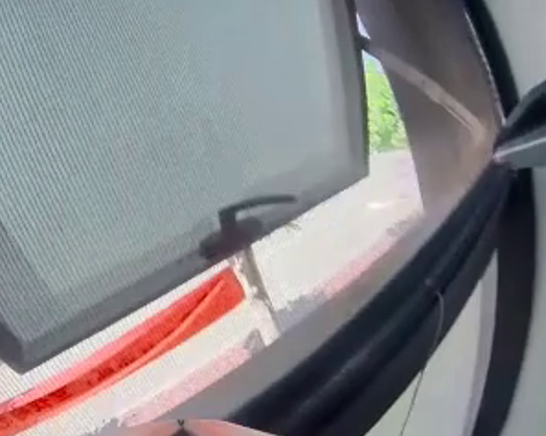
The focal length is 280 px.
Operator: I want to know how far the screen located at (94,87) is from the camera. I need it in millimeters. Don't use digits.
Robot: two hundred ninety-seven millimetres
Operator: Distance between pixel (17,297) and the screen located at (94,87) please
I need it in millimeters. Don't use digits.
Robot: three hundred five millimetres
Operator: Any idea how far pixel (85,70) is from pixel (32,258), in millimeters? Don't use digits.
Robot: two hundred fifty-seven millimetres
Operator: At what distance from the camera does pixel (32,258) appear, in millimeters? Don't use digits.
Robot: two hundred seventy-three millimetres
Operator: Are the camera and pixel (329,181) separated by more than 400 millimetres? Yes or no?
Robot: yes
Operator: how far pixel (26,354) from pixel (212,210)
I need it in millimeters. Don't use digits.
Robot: three hundred seventy-five millimetres
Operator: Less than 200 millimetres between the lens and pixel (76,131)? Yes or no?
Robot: no
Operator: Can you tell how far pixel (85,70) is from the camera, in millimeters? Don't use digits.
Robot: two hundred eighty-four millimetres
